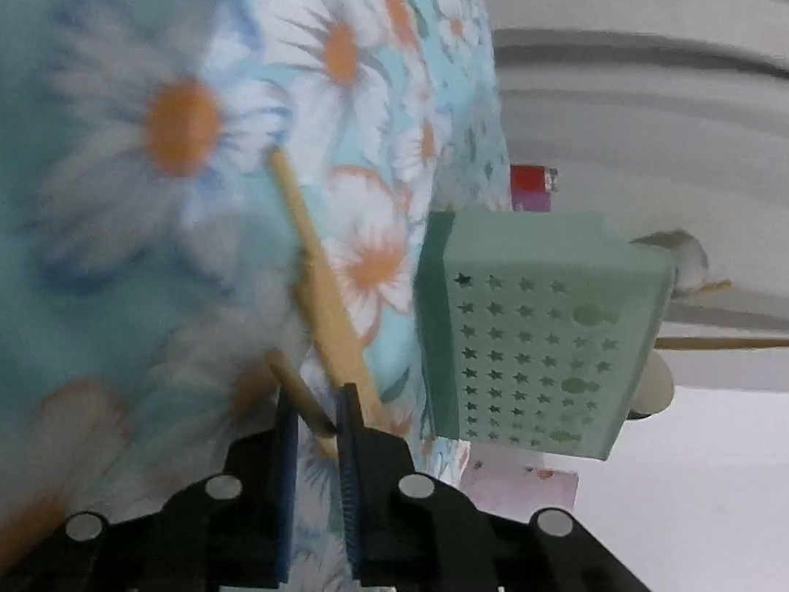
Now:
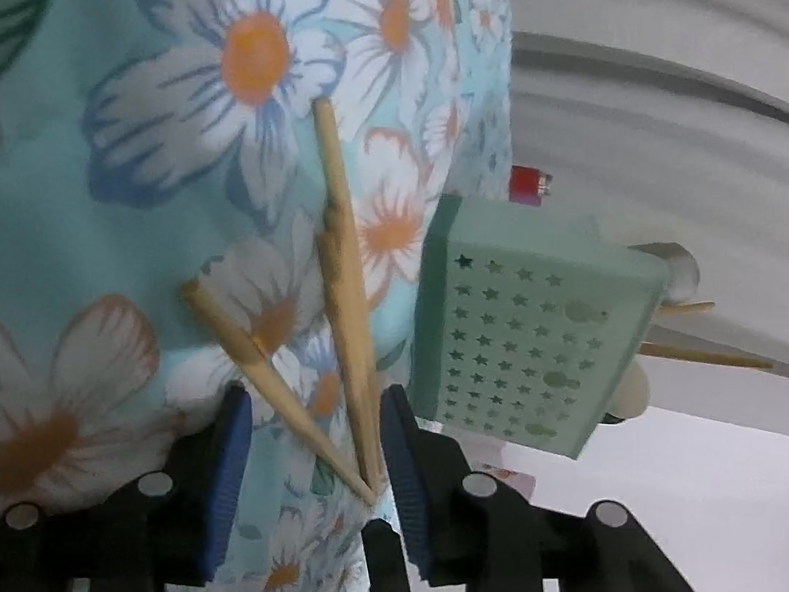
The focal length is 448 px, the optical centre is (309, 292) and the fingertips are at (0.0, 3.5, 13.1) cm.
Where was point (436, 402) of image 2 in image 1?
[457, 422]
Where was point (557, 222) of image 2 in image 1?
[556, 226]
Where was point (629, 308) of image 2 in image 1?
[639, 304]
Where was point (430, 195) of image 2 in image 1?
[415, 220]
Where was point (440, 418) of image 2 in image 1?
[464, 435]
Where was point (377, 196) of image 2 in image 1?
[352, 234]
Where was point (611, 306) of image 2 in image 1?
[620, 304]
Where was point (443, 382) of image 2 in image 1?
[461, 401]
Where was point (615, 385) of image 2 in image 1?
[635, 382]
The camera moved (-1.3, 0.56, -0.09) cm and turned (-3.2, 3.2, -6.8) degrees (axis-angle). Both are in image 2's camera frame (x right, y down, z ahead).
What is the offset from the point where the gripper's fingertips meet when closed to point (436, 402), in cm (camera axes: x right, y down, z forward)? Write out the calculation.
In image 1: (457, 422)
Lens distortion: too large to triangulate
Depth by eye ~ 30.0 cm
Right of the camera ~ 8.9 cm
Down from the camera ~ 7.7 cm
From the fingertips = (right, down, depth) - fingertips = (8.9, 7.7, 30.0) - (0.0, 3.5, 13.1) = (8.9, 4.2, 16.9) cm
Between the fingers? no
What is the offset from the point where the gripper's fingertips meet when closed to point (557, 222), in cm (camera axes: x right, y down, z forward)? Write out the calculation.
In image 1: (556, 226)
Lens distortion: too large to triangulate
Depth by eye ~ 20.8 cm
Right of the camera ~ 13.0 cm
Down from the camera ~ -3.7 cm
From the fingertips = (right, down, depth) - fingertips = (13.0, -3.7, 20.8) - (0.0, 3.5, 13.1) = (13.0, -7.2, 7.7) cm
Between the fingers? no
